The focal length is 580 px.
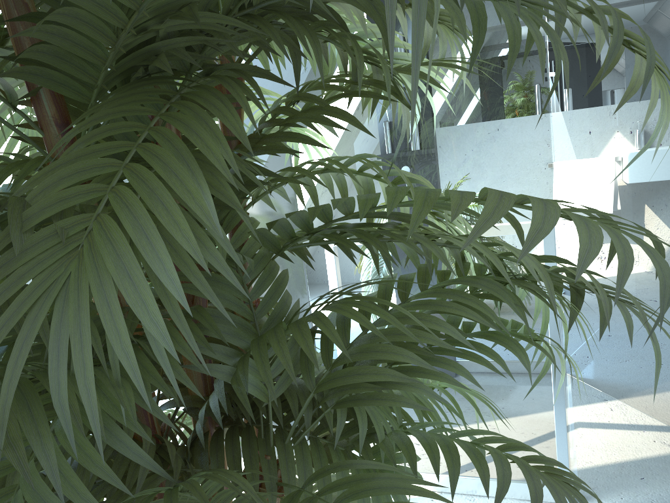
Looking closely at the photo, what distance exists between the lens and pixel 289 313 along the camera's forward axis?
0.59m

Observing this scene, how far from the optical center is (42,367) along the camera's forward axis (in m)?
0.43

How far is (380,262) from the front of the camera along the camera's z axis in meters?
1.78

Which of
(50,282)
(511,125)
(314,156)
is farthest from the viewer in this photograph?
(314,156)

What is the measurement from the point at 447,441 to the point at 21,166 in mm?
452

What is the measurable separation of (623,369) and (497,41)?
1.43 meters

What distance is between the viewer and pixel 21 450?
0.29 m

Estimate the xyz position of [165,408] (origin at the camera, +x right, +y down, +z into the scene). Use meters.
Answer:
(-0.18, 0.16, 0.60)

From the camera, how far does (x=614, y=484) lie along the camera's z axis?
1779 mm

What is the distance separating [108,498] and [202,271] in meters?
0.21

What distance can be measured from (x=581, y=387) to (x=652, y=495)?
791mm

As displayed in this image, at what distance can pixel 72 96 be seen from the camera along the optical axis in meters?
0.45

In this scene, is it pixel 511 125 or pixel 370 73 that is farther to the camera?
pixel 511 125

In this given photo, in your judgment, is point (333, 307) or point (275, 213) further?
point (275, 213)

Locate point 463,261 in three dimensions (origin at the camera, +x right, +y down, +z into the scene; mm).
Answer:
(148, 12, 670)

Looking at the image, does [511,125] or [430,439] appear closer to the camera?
[430,439]

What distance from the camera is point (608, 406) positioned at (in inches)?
89.8

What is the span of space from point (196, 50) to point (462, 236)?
0.31 meters

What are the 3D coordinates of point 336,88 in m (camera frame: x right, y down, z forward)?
(0.00, -0.17, 0.59)

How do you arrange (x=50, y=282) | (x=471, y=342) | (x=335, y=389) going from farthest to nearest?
(x=471, y=342) > (x=335, y=389) > (x=50, y=282)

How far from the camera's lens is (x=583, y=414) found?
224 cm

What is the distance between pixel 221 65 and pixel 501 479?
0.45 m

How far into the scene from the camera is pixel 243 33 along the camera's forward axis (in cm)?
54
